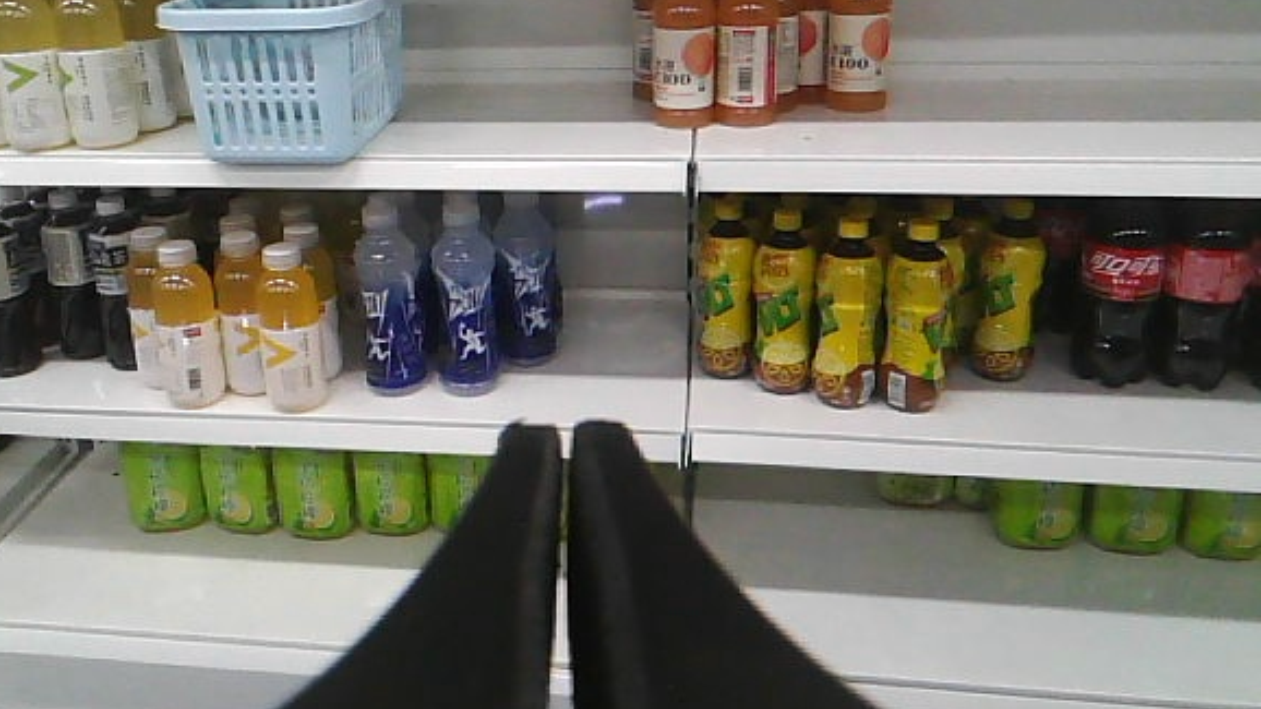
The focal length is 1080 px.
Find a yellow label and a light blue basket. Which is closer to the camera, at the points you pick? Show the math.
Yellow label: pixel (1011, 267), depth ≈ 115.2 cm
Light blue basket: pixel (293, 57), depth ≈ 100.3 cm
Comparison: 100.3 < 115.2
Closer to the camera: light blue basket
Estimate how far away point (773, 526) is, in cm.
137.4
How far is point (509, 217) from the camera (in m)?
1.24
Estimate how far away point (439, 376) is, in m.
1.24
